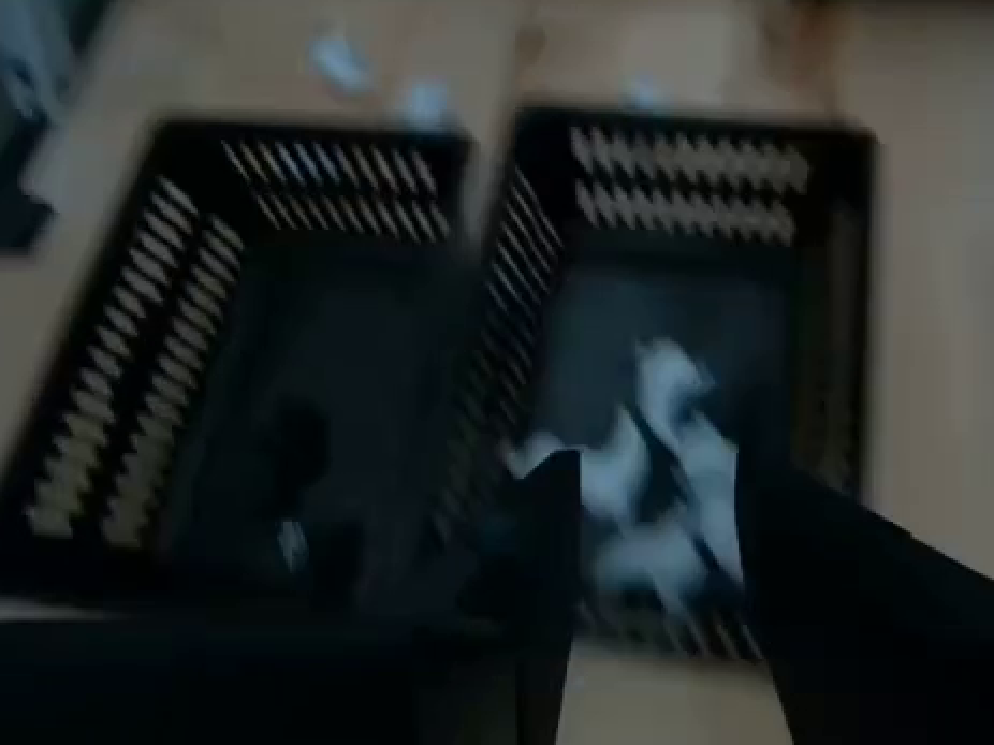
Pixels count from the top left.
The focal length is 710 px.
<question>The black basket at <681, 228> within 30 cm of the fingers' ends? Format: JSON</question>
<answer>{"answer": true}</answer>
